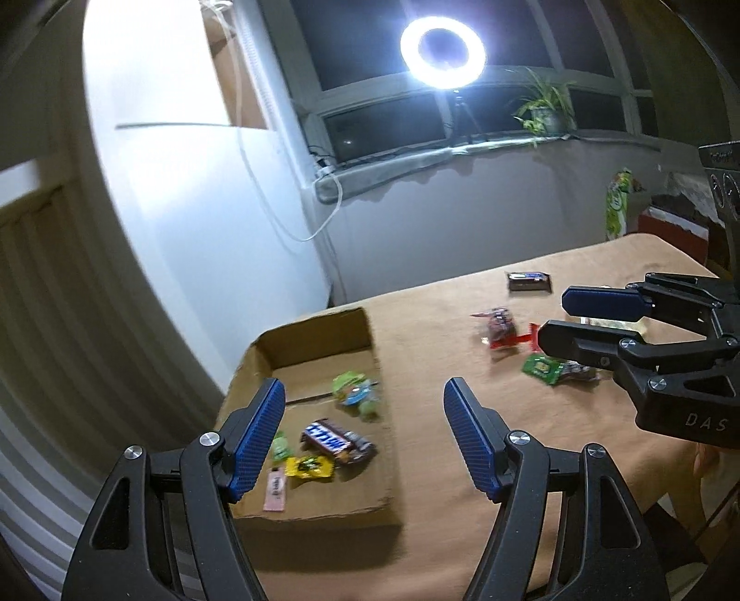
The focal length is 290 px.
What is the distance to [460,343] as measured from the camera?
1.103ft

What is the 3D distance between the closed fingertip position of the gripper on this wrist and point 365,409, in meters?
0.159

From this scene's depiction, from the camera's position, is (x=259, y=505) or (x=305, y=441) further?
(x=305, y=441)

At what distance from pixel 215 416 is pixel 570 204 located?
112.1 centimetres

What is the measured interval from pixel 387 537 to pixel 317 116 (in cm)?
161.5

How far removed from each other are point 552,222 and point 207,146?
99.0 cm

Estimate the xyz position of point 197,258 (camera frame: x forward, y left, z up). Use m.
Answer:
(0.291, 0.196, 0.060)

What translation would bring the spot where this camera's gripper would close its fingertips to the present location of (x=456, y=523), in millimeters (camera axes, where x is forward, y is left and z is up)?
(33, -71, -128)

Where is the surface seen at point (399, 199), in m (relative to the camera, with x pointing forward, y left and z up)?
(0.782, -0.105, 0.320)

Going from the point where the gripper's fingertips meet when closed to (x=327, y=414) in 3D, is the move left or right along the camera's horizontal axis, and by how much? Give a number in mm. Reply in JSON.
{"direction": "left", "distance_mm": 40}

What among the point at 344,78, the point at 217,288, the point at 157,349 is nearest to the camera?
the point at 157,349

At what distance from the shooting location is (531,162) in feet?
2.279

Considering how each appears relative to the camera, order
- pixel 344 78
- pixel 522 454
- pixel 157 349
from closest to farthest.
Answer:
pixel 522 454, pixel 157 349, pixel 344 78

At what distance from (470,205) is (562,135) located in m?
0.442

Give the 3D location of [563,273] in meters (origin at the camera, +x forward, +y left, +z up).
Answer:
(0.382, -0.326, 0.058)

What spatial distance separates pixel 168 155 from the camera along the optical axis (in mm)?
246

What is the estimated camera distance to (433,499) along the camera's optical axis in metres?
0.188

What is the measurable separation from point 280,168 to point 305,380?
56.4 cm

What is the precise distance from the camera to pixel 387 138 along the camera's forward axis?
52.67 inches

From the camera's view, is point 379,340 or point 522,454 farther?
point 379,340

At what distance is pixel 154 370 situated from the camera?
0.872 ft

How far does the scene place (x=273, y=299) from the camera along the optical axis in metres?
0.480

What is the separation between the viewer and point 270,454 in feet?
0.869

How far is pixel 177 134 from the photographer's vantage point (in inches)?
10.27

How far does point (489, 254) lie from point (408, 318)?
589mm

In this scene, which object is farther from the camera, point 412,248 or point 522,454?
point 412,248

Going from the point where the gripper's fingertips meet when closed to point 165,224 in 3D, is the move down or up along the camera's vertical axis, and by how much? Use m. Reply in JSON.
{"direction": "up", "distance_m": 0.124}
